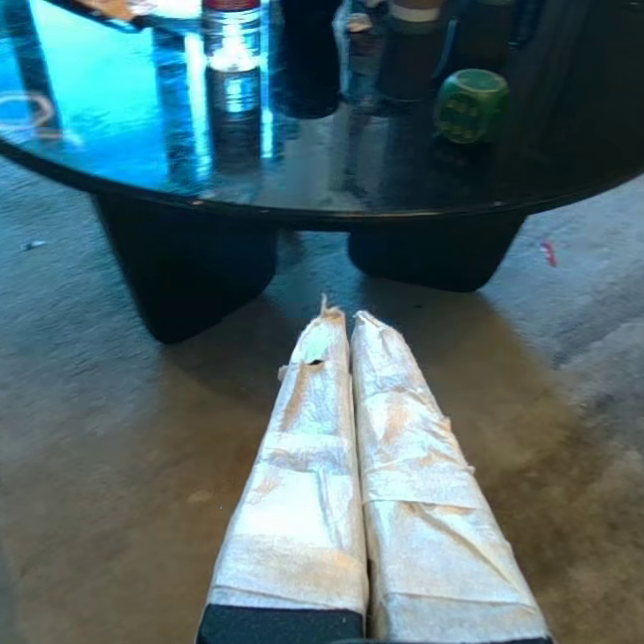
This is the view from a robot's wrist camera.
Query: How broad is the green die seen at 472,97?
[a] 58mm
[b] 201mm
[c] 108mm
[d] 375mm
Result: [a] 58mm
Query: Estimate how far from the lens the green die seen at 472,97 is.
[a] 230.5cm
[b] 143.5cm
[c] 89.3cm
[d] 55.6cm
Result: [d] 55.6cm
